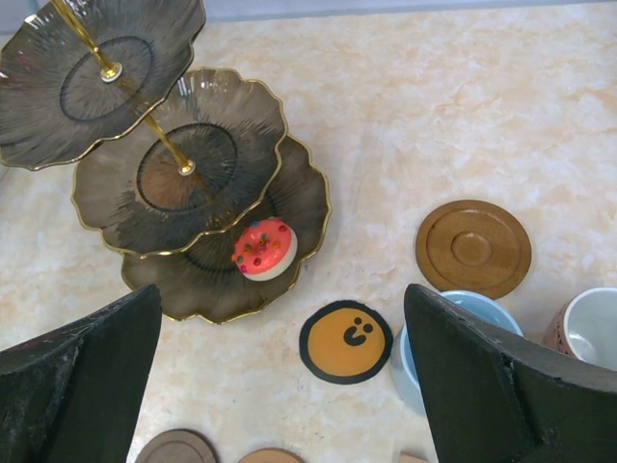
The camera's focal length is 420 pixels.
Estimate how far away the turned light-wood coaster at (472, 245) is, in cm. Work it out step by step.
Physical size ≈ 11.0 cm
Opposite edges: (416, 239), (531, 256)
Size in the image = √((531 − 416)² + (256 − 239)²) = 116 px
Distance = focal length × physical size ÷ size in the image = 420 × 11.0 ÷ 116 = 39.8 cm
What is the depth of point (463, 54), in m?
0.54
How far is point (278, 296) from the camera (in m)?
0.41
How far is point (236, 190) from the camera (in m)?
0.35
